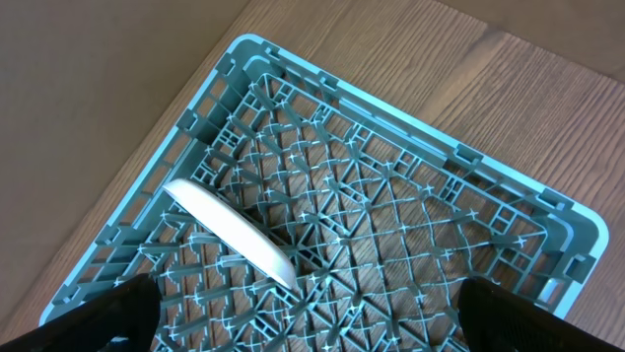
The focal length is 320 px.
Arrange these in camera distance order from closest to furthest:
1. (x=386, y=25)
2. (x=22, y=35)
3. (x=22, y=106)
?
(x=22, y=35)
(x=22, y=106)
(x=386, y=25)

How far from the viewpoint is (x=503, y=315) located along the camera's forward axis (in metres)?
0.075

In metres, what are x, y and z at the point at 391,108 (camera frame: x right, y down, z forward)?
(0.092, -0.078, 0.372)

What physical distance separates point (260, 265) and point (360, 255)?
165mm

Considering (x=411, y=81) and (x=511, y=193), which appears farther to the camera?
(x=411, y=81)

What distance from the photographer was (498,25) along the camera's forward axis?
46.6 cm

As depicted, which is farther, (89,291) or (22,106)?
(89,291)

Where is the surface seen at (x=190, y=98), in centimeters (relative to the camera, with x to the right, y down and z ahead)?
(-21.6, -13.8, 56.4)

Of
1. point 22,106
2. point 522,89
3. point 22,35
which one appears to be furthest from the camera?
point 522,89

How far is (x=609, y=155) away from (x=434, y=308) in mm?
299

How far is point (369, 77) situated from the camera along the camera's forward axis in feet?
1.639

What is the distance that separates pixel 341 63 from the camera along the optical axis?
51.4cm

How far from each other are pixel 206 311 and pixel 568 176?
1.748 ft

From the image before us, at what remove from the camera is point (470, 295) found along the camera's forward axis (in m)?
0.090

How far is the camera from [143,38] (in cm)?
45.3

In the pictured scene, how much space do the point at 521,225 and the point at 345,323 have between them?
0.857 feet

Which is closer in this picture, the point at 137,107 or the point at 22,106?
the point at 22,106

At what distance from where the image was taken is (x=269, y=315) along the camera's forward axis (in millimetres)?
450

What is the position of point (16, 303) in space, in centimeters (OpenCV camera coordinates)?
(-51.3, 22.0, 54.5)

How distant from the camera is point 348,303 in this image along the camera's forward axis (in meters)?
0.432

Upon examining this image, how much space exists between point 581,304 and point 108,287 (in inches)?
25.42

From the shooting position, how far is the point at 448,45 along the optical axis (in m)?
0.483

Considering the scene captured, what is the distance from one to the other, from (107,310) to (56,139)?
48.6 cm
